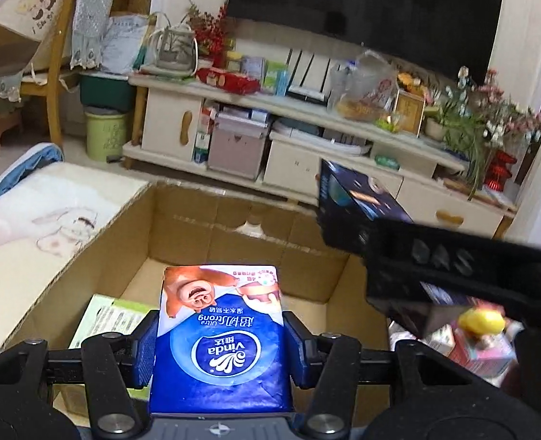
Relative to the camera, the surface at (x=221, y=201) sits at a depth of 33cm.
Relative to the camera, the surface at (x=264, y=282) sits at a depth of 14cm.
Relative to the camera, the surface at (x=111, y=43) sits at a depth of 138cm.
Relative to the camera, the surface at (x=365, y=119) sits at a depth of 130cm.
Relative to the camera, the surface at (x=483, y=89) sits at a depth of 131cm.
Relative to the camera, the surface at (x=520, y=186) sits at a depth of 140cm.
